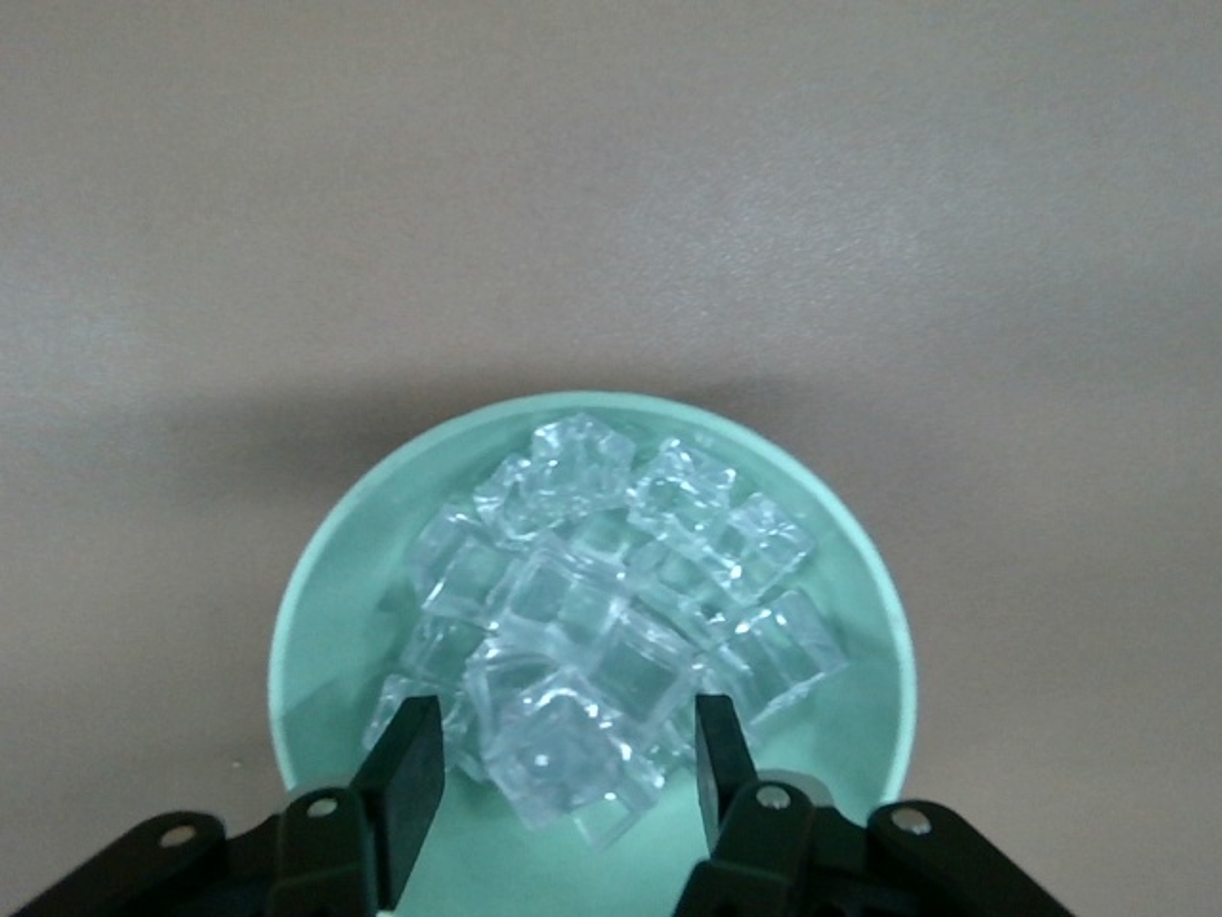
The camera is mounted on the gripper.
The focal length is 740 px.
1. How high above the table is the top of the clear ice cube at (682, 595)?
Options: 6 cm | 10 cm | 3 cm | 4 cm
3 cm
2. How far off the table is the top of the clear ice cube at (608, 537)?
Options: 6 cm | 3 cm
3 cm
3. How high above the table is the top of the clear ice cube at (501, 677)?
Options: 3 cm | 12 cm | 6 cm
3 cm
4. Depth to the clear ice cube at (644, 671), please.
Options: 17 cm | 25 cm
17 cm
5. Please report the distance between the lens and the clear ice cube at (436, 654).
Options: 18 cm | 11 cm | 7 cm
18 cm
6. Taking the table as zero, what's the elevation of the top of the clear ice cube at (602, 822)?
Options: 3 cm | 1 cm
3 cm
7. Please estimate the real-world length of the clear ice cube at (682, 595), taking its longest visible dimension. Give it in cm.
3 cm
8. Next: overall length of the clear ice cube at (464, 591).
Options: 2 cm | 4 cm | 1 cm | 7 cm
2 cm
